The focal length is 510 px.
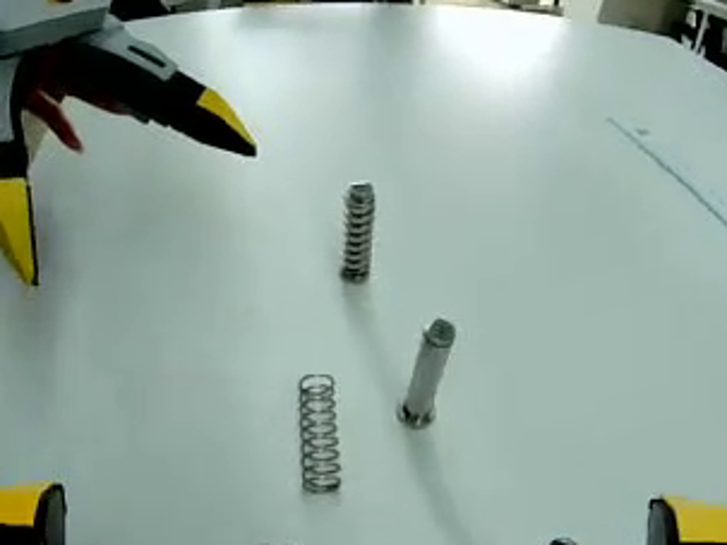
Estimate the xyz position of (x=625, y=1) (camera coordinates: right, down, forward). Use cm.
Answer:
(188.8, -190.5, 291.3)

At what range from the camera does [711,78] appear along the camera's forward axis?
74.9 centimetres

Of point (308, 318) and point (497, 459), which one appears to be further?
point (308, 318)

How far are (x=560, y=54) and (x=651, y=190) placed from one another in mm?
367

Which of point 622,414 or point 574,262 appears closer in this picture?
point 622,414

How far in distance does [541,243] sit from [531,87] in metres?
0.298

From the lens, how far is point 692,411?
0.748ft

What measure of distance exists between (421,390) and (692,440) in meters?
0.151

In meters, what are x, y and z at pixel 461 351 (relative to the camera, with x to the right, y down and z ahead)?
(0.049, 0.040, 0.251)

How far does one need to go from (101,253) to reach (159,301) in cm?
6.0

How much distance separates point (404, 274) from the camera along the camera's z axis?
0.289 m

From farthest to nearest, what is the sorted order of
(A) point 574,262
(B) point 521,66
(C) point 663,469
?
(B) point 521,66, (A) point 574,262, (C) point 663,469

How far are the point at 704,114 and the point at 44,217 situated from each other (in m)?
0.776

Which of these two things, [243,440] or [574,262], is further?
[574,262]

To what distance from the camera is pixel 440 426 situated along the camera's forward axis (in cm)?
21.9

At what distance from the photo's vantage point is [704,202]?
391 millimetres

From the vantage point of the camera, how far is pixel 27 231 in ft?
0.592

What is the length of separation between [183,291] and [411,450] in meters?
0.147

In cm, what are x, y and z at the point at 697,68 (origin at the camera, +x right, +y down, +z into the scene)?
(65.1, -38.6, 77.6)

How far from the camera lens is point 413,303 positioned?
0.273 m

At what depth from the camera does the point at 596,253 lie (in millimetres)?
319

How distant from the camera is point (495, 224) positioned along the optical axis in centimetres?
33.3

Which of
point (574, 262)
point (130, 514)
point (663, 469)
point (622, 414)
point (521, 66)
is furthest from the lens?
point (521, 66)
